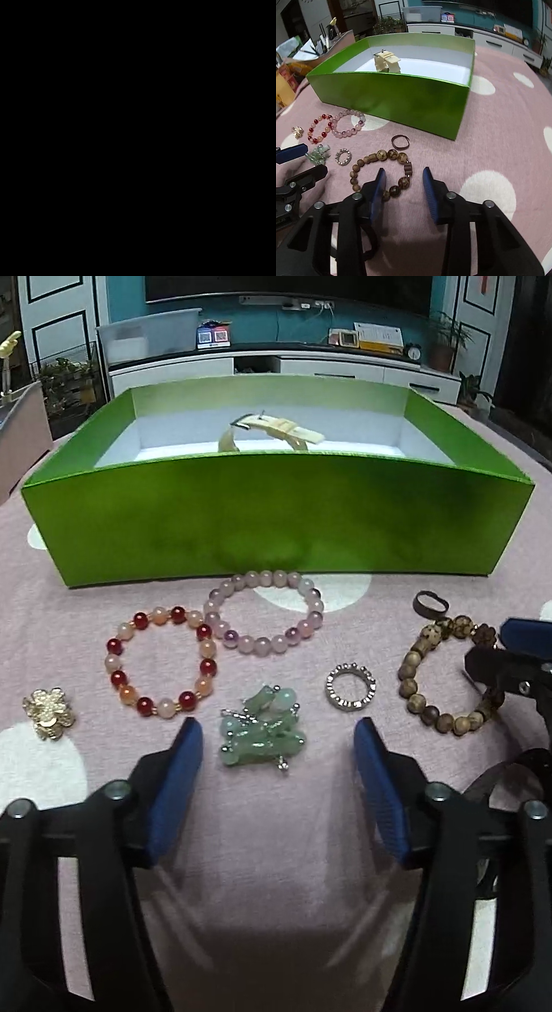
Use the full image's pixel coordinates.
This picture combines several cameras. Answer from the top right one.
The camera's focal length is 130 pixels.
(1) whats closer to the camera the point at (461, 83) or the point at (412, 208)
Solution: The point at (412, 208) is closer to the camera.
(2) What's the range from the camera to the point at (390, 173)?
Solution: About 0.134 m.
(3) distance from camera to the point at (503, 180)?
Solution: I'd say 0.117 m.
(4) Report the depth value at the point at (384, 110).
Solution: I'd say 0.158 m.
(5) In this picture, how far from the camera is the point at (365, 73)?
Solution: About 0.116 m.
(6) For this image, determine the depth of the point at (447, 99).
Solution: It's roughly 0.106 m from the lens.
